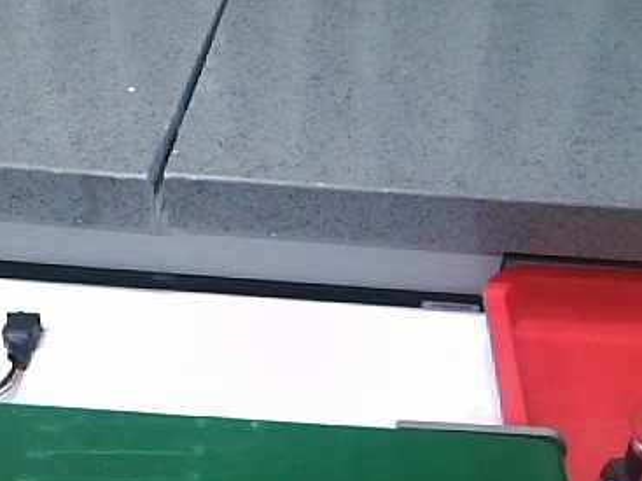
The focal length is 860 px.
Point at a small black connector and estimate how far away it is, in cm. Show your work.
Location: (23, 327)
Edges: (12, 365), (28, 313)
Apparent size = sqrt((28 - 12)^2 + (365 - 313)^2) = 54 px
Real size: about 3.5 cm
Distance from the camera = focal length * real size / apparent size = 860 * 3.5 / 54 = 55.7 cm
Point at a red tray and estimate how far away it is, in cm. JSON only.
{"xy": [590, 343], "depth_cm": 55.3}
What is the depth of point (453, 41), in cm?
67.5
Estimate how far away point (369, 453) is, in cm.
39.3
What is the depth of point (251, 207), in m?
0.528
